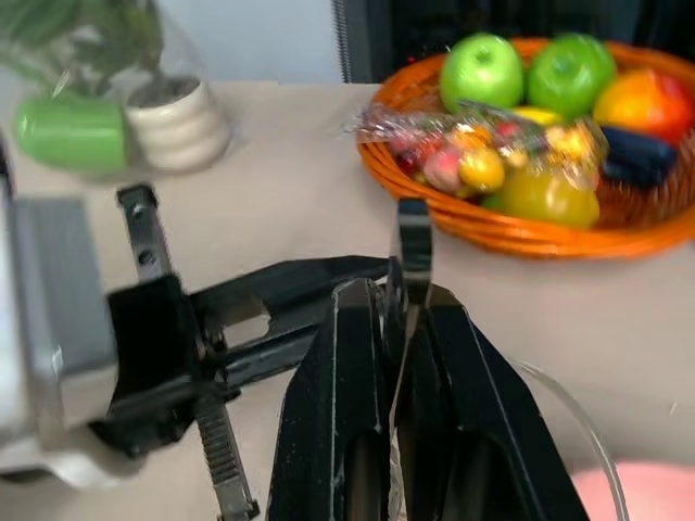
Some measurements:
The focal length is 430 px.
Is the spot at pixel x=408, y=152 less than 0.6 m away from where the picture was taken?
yes

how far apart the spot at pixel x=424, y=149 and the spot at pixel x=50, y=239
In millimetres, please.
It comes to 268 mm.

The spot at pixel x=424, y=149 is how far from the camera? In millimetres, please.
I'd say 313 mm.

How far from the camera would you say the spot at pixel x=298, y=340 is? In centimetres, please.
Maybe 13.1 cm.

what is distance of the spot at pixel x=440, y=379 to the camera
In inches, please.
It's about 2.6 in away.

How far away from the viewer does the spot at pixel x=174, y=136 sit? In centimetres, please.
I'd estimate 42.1 cm.

